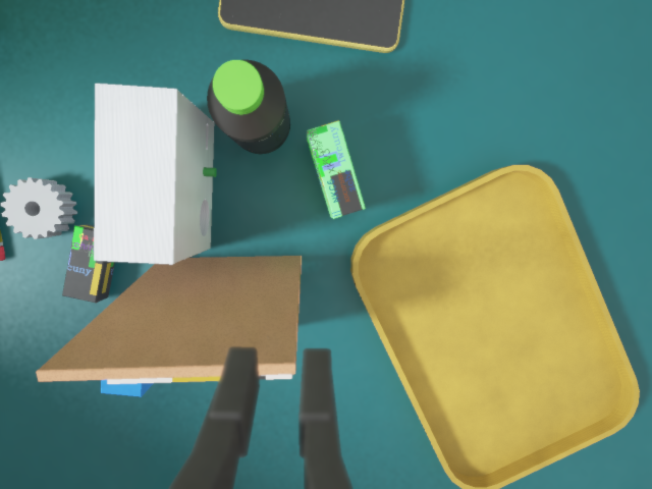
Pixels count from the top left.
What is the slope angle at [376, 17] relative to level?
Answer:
0°
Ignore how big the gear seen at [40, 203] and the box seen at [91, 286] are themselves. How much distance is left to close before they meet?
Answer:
0.5 inches
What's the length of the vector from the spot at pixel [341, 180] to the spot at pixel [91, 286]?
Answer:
9.3 inches
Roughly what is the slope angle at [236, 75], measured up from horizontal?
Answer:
0°
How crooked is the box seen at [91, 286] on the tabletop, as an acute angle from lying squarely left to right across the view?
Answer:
77°
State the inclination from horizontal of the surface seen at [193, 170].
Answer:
90°
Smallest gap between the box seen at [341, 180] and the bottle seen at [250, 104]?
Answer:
0.7 inches
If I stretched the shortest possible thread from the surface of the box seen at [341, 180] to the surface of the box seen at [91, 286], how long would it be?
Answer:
7.4 inches
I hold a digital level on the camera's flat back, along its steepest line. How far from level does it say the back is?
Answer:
6°
